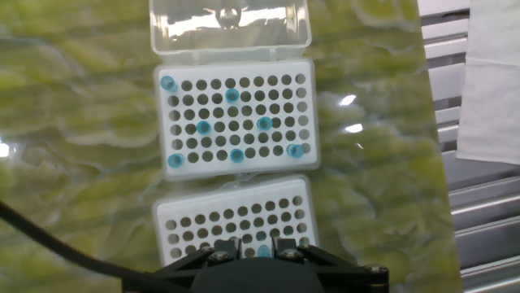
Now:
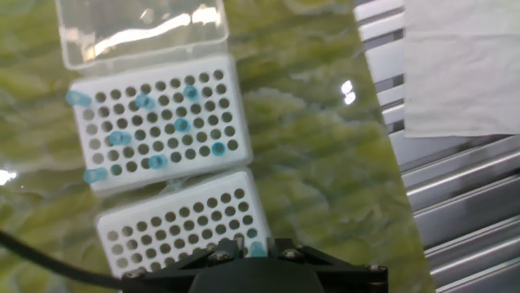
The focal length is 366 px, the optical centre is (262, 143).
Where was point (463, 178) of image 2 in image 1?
[505, 205]
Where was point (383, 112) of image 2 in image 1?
[439, 130]
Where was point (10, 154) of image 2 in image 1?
[73, 126]
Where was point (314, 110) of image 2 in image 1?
[373, 120]
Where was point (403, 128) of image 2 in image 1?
[455, 148]
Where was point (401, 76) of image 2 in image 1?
[459, 98]
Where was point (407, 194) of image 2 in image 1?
[451, 213]
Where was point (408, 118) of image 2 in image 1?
[461, 139]
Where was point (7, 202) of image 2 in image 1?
[64, 171]
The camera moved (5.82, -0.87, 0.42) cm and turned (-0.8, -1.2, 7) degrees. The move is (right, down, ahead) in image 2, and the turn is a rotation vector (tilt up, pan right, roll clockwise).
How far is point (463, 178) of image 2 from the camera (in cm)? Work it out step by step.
Same point in image 1: (505, 205)
Lens distortion: small
Corrected for the turn = (505, 205) rotated by (0.8, 1.2, -7) degrees = (521, 170)
Disparity in x = 521 - 463 = 58 px
Pixels from centre = 521 - 262 = 259 px
Depth = (focal length * move right - pixels from centre * move ahead) / disparity = (366 * 5.82 - 259 * 0.42) / 58 = (2130.12 - 108.78) / 58 = 2021.34 / 58 = 34.9 cm
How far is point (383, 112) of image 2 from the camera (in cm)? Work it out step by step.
Same point in image 1: (439, 130)
Lens distortion: small
Corrected for the turn = (439, 130) rotated by (0.8, 1.2, -7) degrees = (445, 103)
Disparity in x = 445 - 383 = 62 px
Pixels from centre = 445 - 262 = 183 px
Depth = (focal length * move right - pixels from centre * move ahead) / disparity = (366 * 5.82 - 183 * 0.42) / 62 = (2130.12 - 76.86) / 62 = 2053.26 / 62 = 33.1 cm
